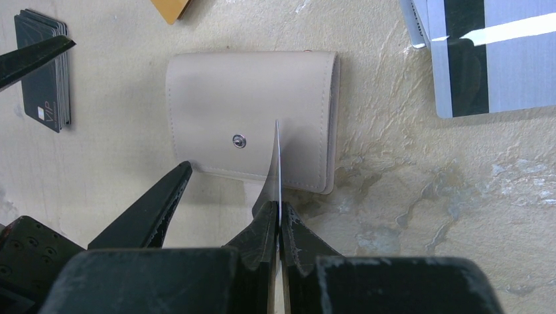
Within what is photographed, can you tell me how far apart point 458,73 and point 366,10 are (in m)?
0.05

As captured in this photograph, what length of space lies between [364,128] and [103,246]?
0.510ft

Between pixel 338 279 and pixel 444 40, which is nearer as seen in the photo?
pixel 338 279

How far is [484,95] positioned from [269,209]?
9.9 cm

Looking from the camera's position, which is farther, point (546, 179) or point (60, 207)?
point (60, 207)

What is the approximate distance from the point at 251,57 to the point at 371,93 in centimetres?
6.6

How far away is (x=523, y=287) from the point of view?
13.7 centimetres

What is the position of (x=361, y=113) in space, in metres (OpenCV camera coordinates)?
(0.044, -0.023, 0.151)

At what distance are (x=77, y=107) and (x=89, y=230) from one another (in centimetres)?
13.4

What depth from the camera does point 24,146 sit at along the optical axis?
1.057ft

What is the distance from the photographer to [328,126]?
0.477 ft

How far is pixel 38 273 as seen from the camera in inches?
5.24

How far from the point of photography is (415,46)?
0.431 feet

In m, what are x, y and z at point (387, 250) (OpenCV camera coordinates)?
(0.063, 0.054, 0.164)

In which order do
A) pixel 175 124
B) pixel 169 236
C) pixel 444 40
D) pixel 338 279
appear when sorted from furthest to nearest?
pixel 169 236 > pixel 175 124 > pixel 444 40 > pixel 338 279

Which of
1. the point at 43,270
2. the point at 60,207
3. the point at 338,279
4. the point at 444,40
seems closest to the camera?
the point at 338,279

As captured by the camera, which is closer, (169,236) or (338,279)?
(338,279)

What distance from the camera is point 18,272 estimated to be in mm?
125

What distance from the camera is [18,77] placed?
0.12m

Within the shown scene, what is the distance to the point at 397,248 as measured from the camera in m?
0.16

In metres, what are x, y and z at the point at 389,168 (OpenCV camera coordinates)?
(0.059, 0.006, 0.151)

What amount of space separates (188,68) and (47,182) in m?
0.26

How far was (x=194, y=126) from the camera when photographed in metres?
0.18
